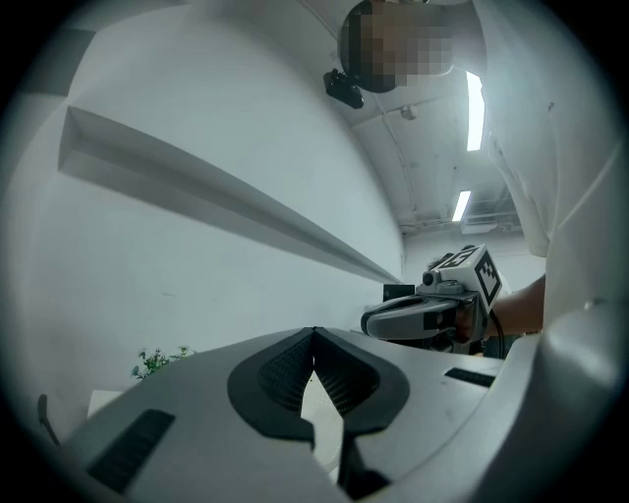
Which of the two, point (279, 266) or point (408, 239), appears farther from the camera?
point (408, 239)

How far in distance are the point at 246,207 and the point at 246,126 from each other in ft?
1.175

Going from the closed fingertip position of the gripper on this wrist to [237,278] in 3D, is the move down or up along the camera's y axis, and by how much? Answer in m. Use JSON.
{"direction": "down", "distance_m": 0.061}

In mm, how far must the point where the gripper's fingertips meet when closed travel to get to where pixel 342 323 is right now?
1361

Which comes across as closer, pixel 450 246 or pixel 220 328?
pixel 220 328

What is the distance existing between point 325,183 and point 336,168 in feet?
1.032

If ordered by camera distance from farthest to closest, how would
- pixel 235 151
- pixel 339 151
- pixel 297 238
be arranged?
pixel 339 151, pixel 297 238, pixel 235 151

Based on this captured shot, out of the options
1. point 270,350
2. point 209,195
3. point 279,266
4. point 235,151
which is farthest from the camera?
point 279,266

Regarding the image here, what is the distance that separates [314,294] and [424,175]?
3.565 m

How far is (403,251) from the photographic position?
4784mm

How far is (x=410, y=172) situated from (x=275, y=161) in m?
3.355

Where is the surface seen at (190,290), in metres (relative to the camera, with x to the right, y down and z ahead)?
(-0.453, 0.139, 0.430)

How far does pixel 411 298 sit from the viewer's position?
0.620ft

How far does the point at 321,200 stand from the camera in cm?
88.0

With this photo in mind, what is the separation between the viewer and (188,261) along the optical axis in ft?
1.419

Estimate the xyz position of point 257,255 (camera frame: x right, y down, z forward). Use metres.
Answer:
(-0.281, 0.020, 0.671)

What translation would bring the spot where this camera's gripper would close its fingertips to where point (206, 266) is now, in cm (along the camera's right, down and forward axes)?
(-42.2, 0.4, 37.6)

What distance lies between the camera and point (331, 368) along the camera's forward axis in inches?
3.18

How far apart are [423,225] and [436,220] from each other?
51.7 cm

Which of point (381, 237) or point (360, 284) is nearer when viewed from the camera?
point (360, 284)

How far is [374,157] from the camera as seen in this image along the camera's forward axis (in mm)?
2379

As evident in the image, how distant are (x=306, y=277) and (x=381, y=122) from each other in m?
2.383

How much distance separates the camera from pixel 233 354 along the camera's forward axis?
0.198 feet

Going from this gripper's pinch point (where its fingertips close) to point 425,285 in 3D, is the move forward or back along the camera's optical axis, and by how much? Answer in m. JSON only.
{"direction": "forward", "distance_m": 0.075}

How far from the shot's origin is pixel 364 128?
1.816 meters

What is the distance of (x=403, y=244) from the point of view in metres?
4.971

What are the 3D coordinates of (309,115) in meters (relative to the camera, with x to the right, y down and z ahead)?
(-0.057, -1.043, 0.897)
